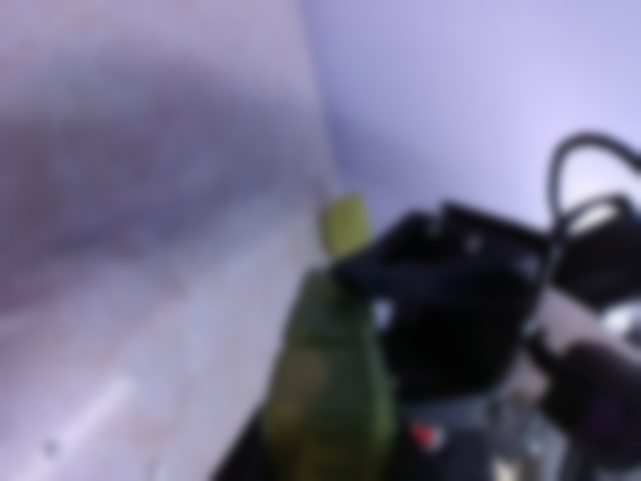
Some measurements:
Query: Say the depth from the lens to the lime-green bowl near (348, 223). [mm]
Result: Approximately 469 millimeters
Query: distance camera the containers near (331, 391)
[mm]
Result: Approximately 67 millimeters
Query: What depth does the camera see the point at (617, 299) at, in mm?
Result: Approximately 158 millimeters
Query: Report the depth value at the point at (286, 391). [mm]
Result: Approximately 67 millimeters
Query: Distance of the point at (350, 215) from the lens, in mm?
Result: Approximately 471 millimeters
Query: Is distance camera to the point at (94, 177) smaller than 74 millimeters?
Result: No
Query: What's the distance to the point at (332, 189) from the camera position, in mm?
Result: Approximately 594 millimeters
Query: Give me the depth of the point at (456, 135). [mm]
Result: Approximately 648 millimeters
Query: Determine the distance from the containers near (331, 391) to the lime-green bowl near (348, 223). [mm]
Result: Approximately 407 millimeters
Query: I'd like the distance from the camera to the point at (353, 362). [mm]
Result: Approximately 76 millimeters
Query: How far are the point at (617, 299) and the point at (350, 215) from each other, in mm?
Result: Approximately 349 millimeters
